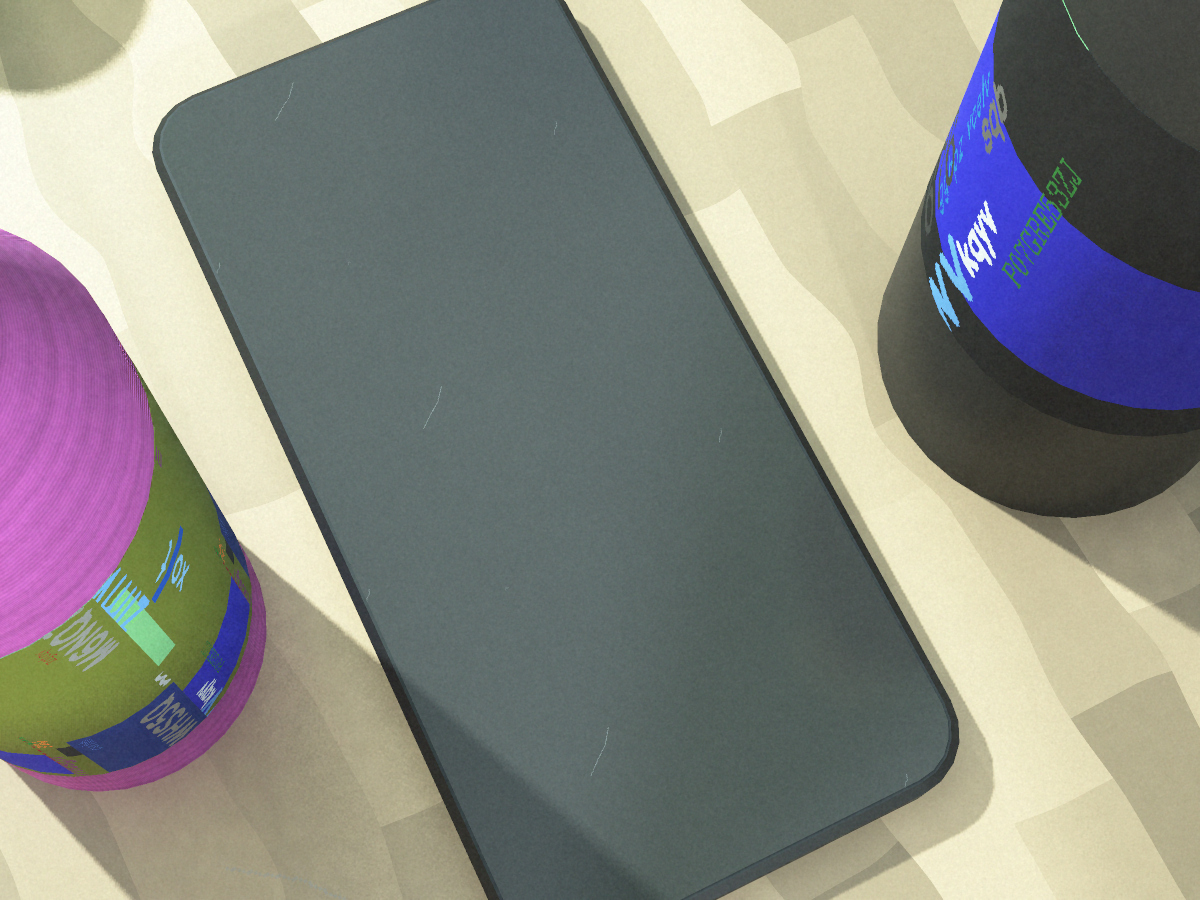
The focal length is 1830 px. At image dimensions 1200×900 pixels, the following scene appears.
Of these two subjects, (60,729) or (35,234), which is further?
(35,234)

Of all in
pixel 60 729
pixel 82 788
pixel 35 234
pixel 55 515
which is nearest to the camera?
pixel 55 515

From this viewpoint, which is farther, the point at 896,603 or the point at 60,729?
the point at 896,603

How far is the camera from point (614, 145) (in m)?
0.31

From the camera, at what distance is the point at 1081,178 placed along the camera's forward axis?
21.1 cm

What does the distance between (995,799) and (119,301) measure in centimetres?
16.4

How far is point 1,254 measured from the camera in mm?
188

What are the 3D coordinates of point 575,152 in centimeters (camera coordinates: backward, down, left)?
(-31.0, -5.0, 0.4)

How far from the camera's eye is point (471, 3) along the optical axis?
31.9 centimetres

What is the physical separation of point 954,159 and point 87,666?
0.13m

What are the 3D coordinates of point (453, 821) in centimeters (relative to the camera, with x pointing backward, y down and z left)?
(-27.4, 5.6, 2.2)

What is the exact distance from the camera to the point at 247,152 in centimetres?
30.9

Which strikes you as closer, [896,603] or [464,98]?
[896,603]

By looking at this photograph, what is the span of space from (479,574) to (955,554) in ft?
0.25

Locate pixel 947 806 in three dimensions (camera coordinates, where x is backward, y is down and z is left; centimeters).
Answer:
(-28.3, 5.5, -5.4)

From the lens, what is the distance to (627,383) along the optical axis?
0.972 ft

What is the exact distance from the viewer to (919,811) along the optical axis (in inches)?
11.14

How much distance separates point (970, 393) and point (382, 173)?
4.15 inches

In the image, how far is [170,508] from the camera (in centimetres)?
21.9

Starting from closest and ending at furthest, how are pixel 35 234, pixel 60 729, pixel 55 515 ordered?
1. pixel 55 515
2. pixel 60 729
3. pixel 35 234

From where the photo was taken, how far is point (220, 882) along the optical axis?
0.910 ft
